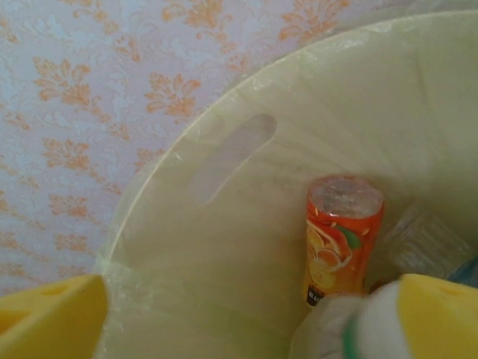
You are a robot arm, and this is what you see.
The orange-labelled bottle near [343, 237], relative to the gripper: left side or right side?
Right.
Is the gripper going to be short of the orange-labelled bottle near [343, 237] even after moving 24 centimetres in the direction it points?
No.
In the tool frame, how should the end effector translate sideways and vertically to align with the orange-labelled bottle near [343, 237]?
Right by 7.3 centimetres, then down by 8.9 centimetres.
